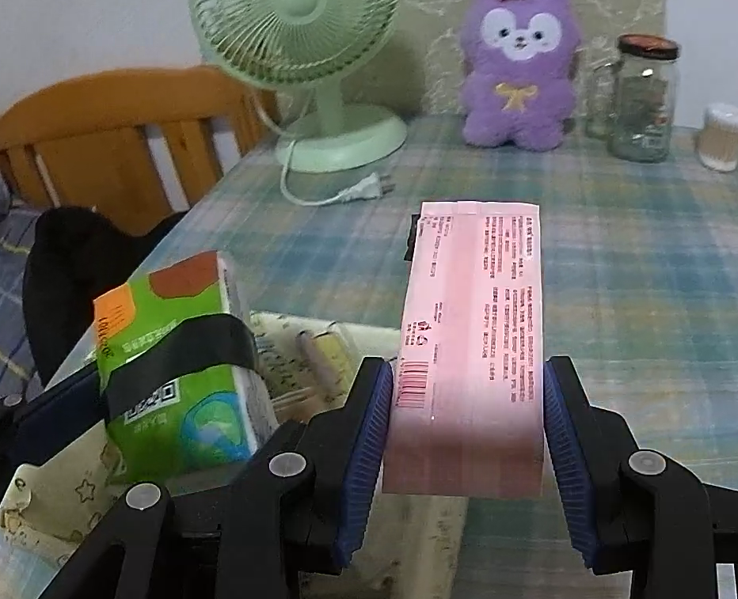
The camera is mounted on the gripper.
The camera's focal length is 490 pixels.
Is point (x=536, y=282) further away from the camera than point (x=129, y=297)?
Options: No | Yes
-> No
How far is point (x=395, y=454) to point (x=102, y=438)?
Options: 58 mm | 197 mm | 32 mm | 107 mm
-> 197 mm
Report the depth value at point (x=543, y=379).
Options: 183 mm | 70 mm | 43 mm | 113 mm
-> 113 mm
How far is point (x=214, y=432) from where the picture was taken?
Options: 234 mm | 119 mm
-> 119 mm
Let me know the depth of point (x=264, y=307).
Options: 396 mm | 270 mm
-> 396 mm
distance camera point (x=395, y=454)
Options: 117 mm | 72 mm
-> 117 mm
